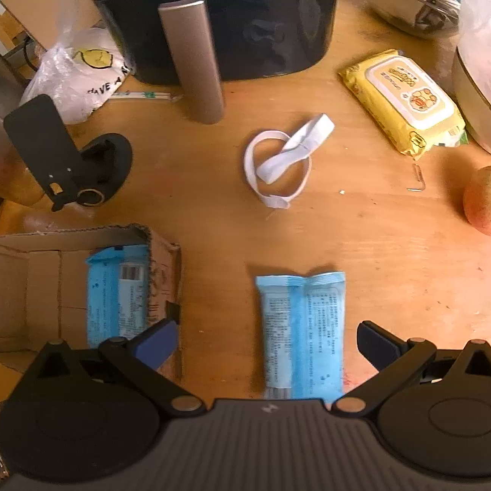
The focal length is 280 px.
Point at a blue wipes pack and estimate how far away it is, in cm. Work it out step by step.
Pixel: (303, 311)
Endpoints: (263, 341), (342, 336)
Apparent size = √((342 − 263)² + (341 − 336)²) = 79 px
Actual size ≈ 6.6 cm
Distance = focal length × actual size ÷ apparent size = 280 × 6.6 ÷ 79 = 23.4 cm
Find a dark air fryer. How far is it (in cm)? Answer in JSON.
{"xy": [261, 38], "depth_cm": 20.8}
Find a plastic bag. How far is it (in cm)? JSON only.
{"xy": [83, 68], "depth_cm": 21.5}
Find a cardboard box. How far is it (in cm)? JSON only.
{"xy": [33, 275], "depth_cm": 25.0}
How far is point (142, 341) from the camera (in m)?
0.089
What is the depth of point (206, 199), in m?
0.261
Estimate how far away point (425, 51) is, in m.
0.291
